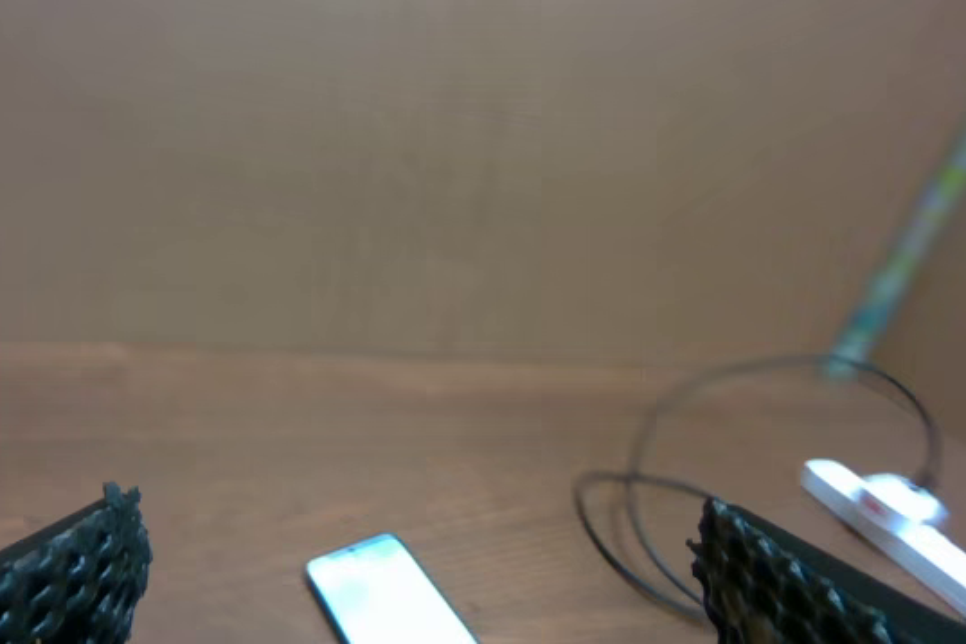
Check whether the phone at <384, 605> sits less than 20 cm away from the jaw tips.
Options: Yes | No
No
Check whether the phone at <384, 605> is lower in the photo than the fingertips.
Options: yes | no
yes
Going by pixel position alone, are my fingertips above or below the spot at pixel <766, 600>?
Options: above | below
above
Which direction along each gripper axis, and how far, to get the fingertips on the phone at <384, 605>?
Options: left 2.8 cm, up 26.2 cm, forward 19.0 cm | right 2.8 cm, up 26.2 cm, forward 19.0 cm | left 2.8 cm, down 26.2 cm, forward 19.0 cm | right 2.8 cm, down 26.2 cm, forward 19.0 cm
left 2.8 cm, down 26.2 cm, forward 19.0 cm
